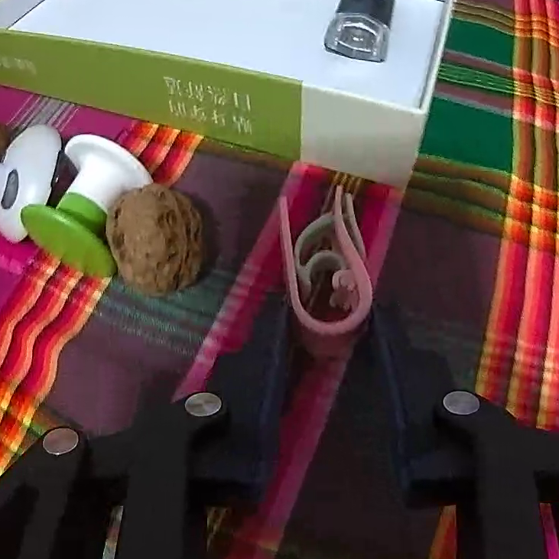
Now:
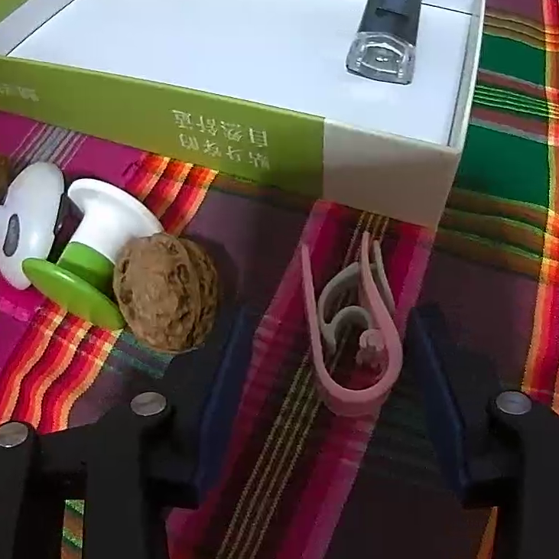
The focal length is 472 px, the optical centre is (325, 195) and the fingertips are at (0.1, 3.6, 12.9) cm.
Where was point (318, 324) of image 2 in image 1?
[294, 266]
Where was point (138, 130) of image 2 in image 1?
[130, 97]
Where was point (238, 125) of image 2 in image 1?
[223, 90]
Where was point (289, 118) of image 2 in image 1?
[270, 82]
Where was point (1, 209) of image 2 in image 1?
[0, 167]
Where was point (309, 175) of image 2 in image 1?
[288, 137]
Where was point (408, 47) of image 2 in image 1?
[383, 28]
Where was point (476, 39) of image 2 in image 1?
[445, 21]
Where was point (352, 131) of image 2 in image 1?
[328, 93]
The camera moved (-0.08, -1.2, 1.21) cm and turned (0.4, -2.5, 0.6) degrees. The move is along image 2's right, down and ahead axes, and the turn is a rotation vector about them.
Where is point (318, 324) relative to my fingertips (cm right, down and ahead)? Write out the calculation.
Same point in image 1: (294, 266)
Lens distortion: small
With the camera's turn undone = (294, 266) rotated by (-0.4, 2.5, -0.6) degrees = (315, 269)
Disparity in y = 269 − 324 = -55 px
Pixels from centre = 269 − 195 = 74 px
Depth = (focal length × move down − pixels from centre × move ahead) / disparity = (472 × (-1.2) − 74 × 1.21) / (-55) = (-566.4 − 89.54) / (-55) = -655.94 / (-55) = 11.9 cm
Right of the camera = (x − centre x) × depth / focal length = (318 − 325) × 11.9 / 472 = -0.2 cm
Down from the camera = (y − centre y) × depth / focal length = (324 − 195) × 11.9 / 472 = 3.3 cm
From the fingertips = (right, down, depth) − fingertips = (-0.2, 3.3, 11.9) − (0.1, 3.6, 12.9) = (-0.3, -0.3, -1.0) cm
Would the fingertips close on that exact spot? yes
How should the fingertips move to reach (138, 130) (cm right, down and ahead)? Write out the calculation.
Same point in image 1: (130, 97)
Lens distortion: too large to triangulate
Estimated depth ≈ 15.6 cm
Right of the camera ≈ -6.6 cm
Down from the camera ≈ -2.3 cm
From the fingertips = (right, down, depth) − fingertips = (-6.6, -2.3, 15.6) − (0.1, 3.6, 12.9) = (-6.7, -5.9, 2.7) cm
Would the fingertips close on that exact spot? no
